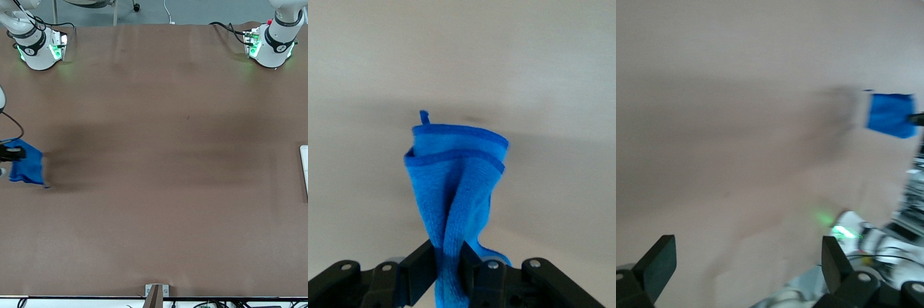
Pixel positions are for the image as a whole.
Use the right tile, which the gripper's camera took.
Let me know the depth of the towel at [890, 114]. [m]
0.772
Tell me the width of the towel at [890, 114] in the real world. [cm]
12.7
